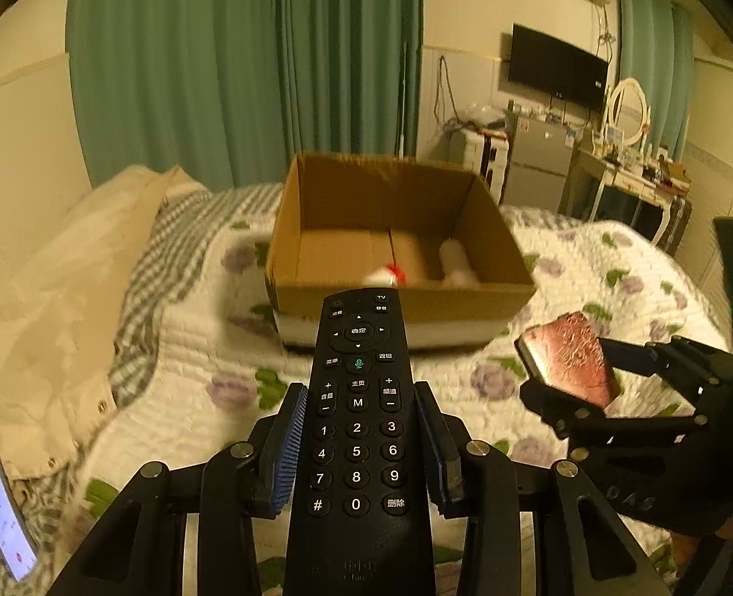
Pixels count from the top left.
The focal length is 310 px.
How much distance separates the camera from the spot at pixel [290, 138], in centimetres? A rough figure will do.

Approximately 191 cm.

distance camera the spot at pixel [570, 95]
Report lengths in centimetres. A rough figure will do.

Roughly 136 cm.

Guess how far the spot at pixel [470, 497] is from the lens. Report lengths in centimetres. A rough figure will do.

Maybe 6 cm.

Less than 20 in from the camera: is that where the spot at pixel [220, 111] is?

No

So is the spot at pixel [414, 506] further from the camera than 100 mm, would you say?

No

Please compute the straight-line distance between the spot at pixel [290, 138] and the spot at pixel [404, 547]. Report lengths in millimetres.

It's about 2257 mm.

